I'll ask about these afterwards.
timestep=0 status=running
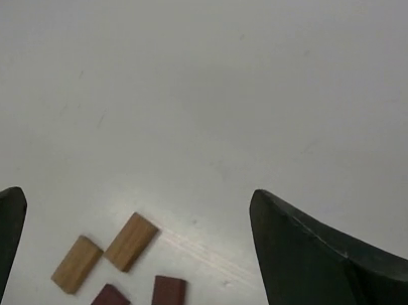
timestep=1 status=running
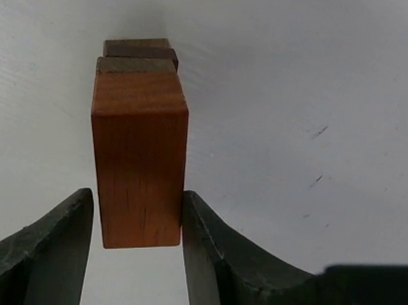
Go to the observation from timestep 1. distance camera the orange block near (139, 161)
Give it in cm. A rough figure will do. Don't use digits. thirteen centimetres
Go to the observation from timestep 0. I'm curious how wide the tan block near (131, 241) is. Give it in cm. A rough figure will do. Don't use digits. three centimetres
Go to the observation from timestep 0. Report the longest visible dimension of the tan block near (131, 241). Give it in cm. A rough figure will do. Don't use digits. six centimetres
